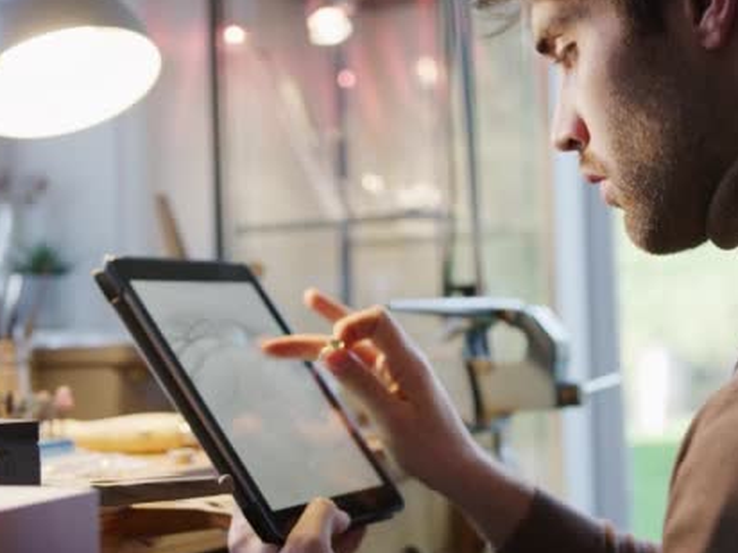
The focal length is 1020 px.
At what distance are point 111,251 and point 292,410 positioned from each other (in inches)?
46.0

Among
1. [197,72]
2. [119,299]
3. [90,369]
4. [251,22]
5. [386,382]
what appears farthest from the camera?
[251,22]

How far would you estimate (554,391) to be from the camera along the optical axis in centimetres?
161

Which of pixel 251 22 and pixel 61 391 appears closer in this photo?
pixel 61 391

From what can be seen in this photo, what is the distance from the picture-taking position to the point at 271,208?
2977mm

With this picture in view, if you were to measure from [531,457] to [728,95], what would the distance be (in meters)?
1.86

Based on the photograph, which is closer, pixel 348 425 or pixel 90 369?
pixel 348 425

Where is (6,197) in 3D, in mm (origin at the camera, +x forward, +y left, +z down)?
(1970, 698, -152)

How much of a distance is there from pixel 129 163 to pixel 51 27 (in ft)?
3.62

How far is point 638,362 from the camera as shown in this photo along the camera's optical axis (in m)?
2.73

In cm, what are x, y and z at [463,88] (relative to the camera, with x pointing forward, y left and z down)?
(238, -22, -44)

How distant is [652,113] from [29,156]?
1.49 metres

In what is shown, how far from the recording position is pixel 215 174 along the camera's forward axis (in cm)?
199

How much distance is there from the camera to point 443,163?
2.75 m

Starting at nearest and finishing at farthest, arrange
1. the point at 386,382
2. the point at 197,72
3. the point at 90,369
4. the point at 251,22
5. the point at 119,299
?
the point at 119,299 → the point at 386,382 → the point at 90,369 → the point at 197,72 → the point at 251,22

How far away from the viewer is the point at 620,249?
268 centimetres

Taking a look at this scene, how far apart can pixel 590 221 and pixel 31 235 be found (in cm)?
140

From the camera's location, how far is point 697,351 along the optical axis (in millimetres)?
2701

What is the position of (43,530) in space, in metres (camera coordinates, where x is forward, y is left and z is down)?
(0.54, 0.17, 0.13)

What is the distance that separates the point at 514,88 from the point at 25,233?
1.27 meters

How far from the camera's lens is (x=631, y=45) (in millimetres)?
843

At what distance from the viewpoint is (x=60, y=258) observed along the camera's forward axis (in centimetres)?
197
